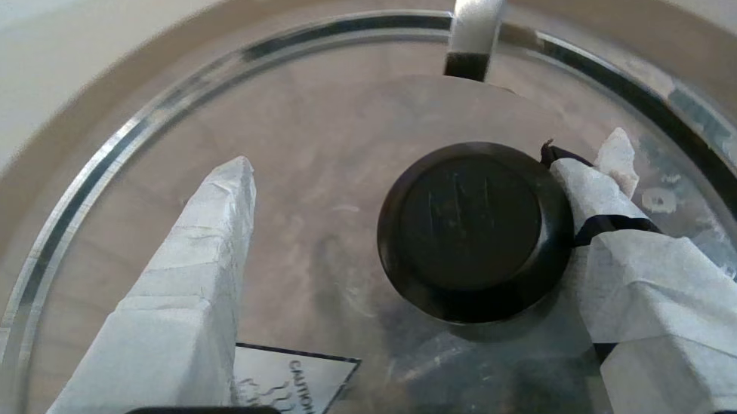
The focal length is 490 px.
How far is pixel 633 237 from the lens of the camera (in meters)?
0.09

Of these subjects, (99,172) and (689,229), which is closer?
(689,229)

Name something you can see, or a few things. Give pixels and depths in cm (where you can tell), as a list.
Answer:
- caution triangle (297,384): 12.0 cm
- black knob (474,230)
- lid (326,165)

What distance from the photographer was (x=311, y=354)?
12.3cm

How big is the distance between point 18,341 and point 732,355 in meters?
0.18

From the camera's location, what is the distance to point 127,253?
0.16 metres

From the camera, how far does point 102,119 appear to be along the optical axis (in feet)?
0.60

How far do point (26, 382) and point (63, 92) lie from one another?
0.12 meters

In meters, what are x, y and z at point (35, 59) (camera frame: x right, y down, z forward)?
(-0.146, -0.064, 0.207)

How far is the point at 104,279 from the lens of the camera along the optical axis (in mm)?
160

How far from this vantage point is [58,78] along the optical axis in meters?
0.20

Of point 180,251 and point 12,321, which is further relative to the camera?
point 12,321

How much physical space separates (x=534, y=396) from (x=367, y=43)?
13.3 cm

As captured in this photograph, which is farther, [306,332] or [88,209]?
[88,209]

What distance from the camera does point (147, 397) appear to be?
0.07m

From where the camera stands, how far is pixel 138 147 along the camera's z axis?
178 millimetres

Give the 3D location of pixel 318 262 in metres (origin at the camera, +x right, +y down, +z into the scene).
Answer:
(-0.014, 0.015, 0.132)
